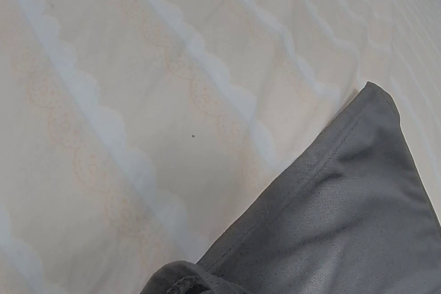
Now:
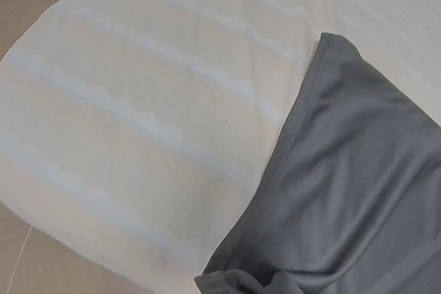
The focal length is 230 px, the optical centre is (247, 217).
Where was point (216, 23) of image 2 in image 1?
[247, 10]
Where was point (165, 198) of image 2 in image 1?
[54, 214]
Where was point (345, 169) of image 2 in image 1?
[330, 265]
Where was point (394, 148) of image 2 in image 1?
[394, 254]
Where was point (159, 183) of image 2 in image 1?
[55, 188]
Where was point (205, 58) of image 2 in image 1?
[211, 40]
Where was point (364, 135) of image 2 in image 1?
[370, 227]
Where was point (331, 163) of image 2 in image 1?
[316, 253]
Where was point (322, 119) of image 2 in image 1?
[329, 189]
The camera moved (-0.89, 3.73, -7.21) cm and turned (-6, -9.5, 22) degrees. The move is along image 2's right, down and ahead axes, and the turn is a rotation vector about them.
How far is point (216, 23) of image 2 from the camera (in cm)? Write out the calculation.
Match in image 1: (247, 10)
Lens distortion: too large to triangulate
Depth: about 20.5 cm
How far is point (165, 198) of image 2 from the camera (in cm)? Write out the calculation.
Match in image 1: (54, 214)
Lens distortion: too large to triangulate
Depth: about 18.3 cm
